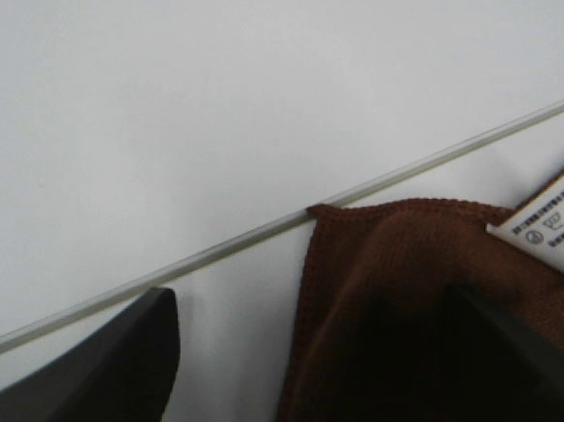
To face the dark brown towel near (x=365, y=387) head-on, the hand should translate 1.4 centimeters to the right and 1.6 centimeters down.
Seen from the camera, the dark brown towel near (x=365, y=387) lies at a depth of 12.1 centimeters.
